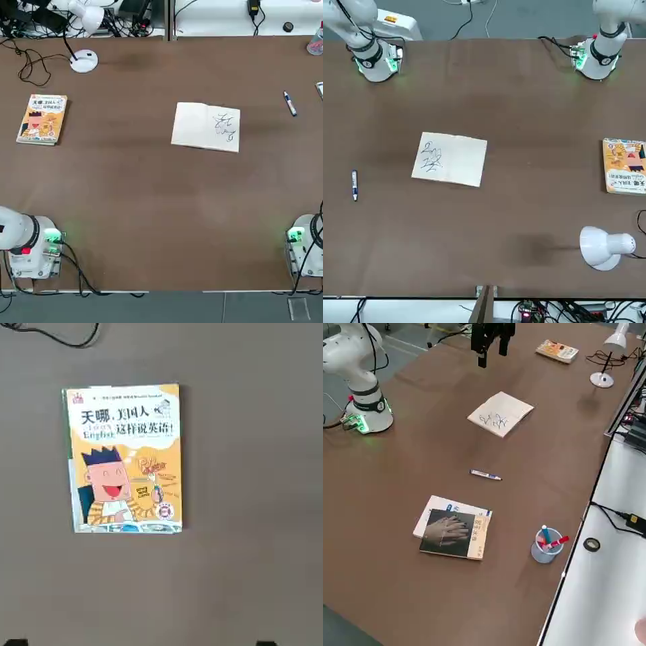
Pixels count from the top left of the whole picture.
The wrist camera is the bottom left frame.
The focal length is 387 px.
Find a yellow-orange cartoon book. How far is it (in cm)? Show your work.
Pixel: (125, 457)
Edges: (121, 387), (125, 532)
Span in the image = √((125 − 121)² + (532 − 387)²) = 145 px
Physical span ≈ 23.3 cm
Depth = focal length × physical span ÷ span in the image = 387 × 23.3 ÷ 145 = 62.2 cm
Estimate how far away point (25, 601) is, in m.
0.742
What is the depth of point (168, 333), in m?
0.585
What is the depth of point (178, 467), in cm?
61.8
